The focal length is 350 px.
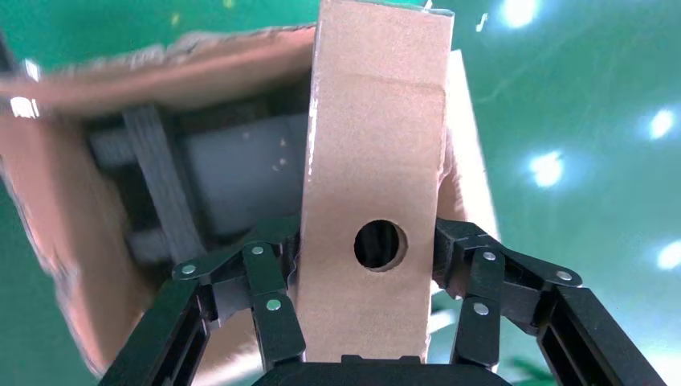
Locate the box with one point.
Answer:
(377, 166)

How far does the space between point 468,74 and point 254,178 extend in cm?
40.8

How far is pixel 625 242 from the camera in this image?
72.8cm

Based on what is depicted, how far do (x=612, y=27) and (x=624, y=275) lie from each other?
0.502 meters

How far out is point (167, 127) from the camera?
0.459m

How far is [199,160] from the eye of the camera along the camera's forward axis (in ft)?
1.811

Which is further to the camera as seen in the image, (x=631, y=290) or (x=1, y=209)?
(x=631, y=290)

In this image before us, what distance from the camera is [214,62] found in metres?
0.369

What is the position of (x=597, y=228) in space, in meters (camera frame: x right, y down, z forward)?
(0.519, 0.065, 0.709)

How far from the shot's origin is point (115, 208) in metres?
0.449

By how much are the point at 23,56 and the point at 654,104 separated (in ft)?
3.484

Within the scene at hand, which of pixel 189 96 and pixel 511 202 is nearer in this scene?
pixel 189 96

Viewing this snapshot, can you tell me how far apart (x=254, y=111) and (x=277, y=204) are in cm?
15.6

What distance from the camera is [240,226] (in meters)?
0.581

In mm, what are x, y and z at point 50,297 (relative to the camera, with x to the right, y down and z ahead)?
(-444, 152, 527)

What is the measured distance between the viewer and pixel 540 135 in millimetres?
652

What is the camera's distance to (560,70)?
0.640 m
